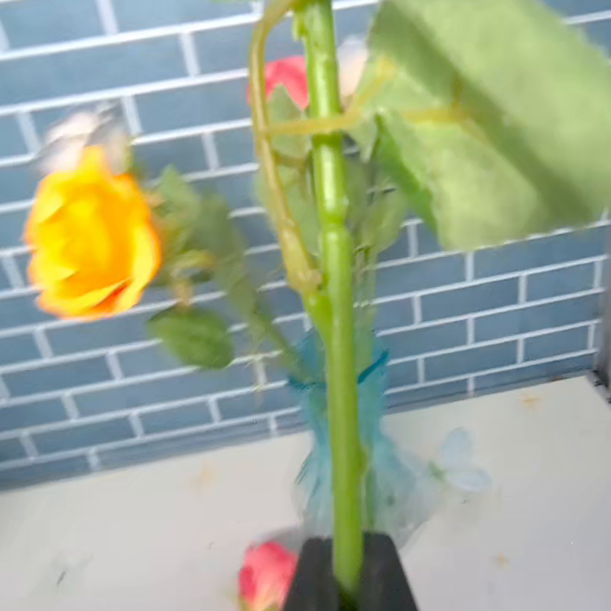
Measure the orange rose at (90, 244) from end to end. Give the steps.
Physical size ≈ 6.9 cm
Edges: (69, 171), (110, 314)
Apparent size = √((110 - 69)² + (314 - 171)²) = 149 px
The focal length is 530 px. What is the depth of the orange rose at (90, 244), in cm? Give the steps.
Depth = focal length · physical size / apparent size = 530 · 6.9 / 149 = 24.5 cm
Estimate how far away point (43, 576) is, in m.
0.510
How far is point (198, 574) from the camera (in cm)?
49.4
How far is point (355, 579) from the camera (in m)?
0.084
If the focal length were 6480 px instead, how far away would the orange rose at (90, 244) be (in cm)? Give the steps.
Depth = focal length · physical size / apparent size = 6480 · 6.9 / 149 = 300.1 cm
